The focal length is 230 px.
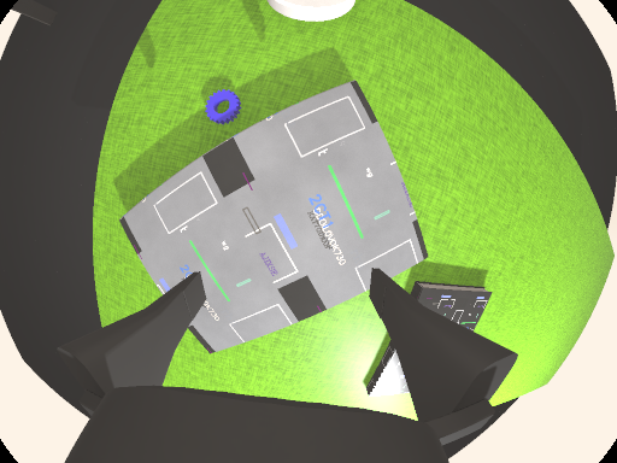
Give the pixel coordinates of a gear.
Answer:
[217, 101]

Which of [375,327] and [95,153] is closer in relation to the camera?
[375,327]

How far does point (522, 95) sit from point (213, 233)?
400mm

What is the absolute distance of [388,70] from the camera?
168 mm

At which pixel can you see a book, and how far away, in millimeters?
[281, 220], 177 millimeters

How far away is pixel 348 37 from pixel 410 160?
0.428ft

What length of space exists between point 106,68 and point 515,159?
69.04 inches

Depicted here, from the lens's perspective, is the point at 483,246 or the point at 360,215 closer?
the point at 360,215

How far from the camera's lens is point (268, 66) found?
163 millimetres

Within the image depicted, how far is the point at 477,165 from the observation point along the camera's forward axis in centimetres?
19.4

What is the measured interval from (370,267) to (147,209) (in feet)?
0.658

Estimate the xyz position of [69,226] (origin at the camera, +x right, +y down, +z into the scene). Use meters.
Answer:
(-1.590, -0.036, 0.945)

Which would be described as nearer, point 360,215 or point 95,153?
point 360,215

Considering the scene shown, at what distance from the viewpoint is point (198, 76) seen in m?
0.160

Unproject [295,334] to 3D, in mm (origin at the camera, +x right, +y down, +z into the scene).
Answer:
(-14, 110, 231)

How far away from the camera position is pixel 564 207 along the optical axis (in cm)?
21.7

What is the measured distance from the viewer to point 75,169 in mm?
863

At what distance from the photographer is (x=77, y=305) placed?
3.593 feet

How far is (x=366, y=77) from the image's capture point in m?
0.170
